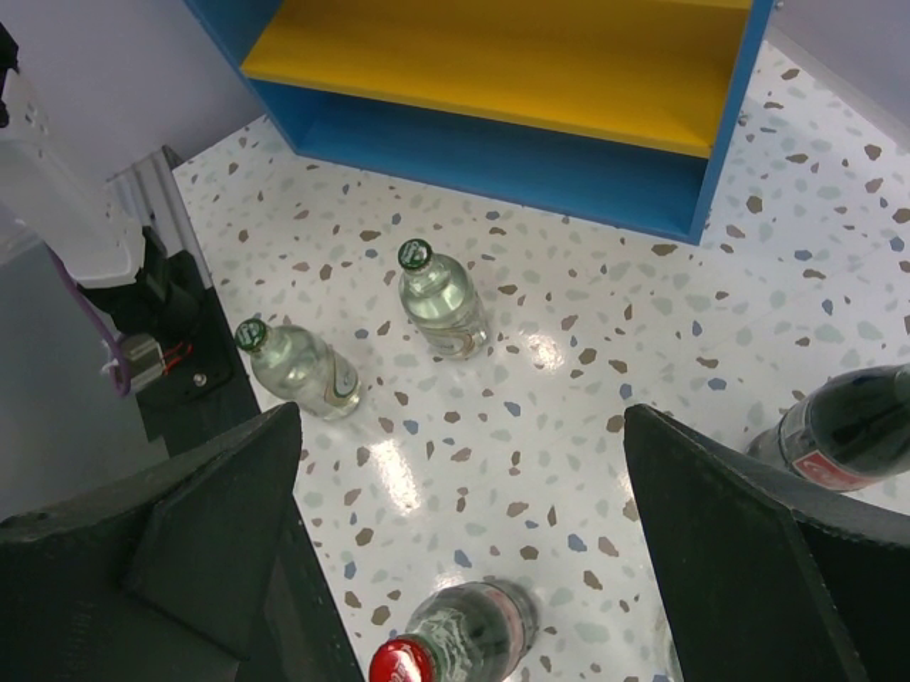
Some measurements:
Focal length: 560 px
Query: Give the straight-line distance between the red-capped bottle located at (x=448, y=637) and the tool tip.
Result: Looks like 17.1 centimetres.
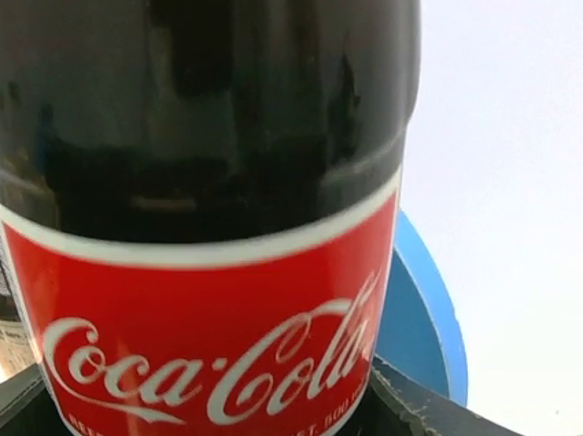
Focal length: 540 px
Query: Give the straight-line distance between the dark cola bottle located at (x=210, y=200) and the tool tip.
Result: Looks like 9.1 centimetres.
